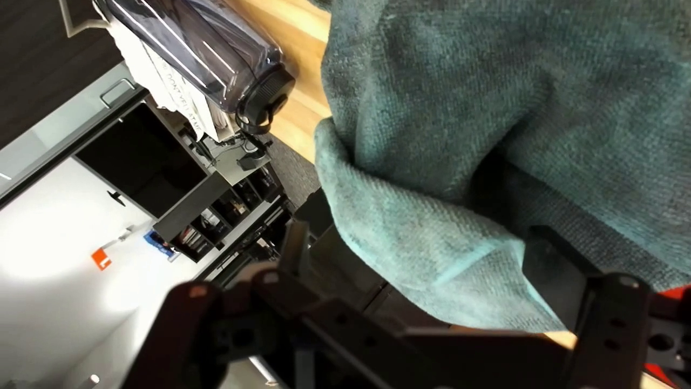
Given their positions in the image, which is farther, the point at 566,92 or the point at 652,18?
the point at 566,92

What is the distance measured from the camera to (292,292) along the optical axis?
0.11m

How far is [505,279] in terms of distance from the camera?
16.8 cm

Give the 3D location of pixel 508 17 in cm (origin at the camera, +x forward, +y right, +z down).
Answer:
(15.3, 6.3, -6.8)

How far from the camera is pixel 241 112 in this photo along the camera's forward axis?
42.4 centimetres

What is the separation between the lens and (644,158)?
0.466 ft

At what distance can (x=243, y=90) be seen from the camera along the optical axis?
413 millimetres

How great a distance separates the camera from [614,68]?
0.14 meters

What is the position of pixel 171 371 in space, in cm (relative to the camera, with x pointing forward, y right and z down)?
(8.0, -3.5, 3.6)

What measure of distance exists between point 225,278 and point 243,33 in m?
6.14

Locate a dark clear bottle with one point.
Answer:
(211, 54)

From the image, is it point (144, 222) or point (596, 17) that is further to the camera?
point (144, 222)

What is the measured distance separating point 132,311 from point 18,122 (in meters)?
5.26

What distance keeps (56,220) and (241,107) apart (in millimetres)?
4415

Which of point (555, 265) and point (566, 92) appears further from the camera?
point (566, 92)

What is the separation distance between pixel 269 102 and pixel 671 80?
0.35 m

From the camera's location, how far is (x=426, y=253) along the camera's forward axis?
0.18m

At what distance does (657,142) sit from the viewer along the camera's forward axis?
0.14 metres
